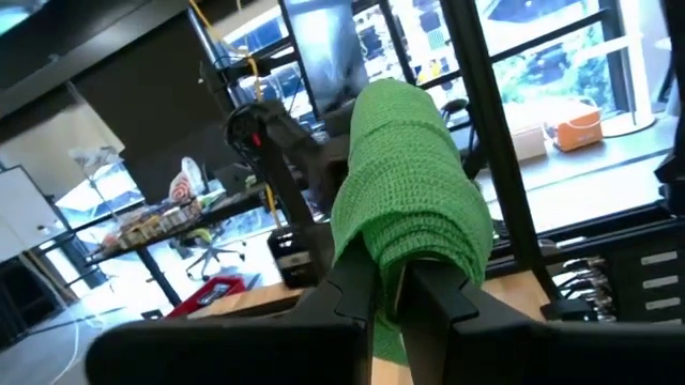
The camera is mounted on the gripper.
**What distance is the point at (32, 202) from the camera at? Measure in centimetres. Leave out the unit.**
360.6

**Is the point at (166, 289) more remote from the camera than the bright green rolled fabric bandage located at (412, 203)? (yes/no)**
yes

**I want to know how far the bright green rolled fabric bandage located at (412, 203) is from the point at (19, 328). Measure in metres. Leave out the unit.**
5.111

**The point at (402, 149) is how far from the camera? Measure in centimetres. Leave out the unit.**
11.0

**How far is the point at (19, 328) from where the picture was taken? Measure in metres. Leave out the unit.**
3.605

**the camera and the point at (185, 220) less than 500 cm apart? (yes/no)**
yes

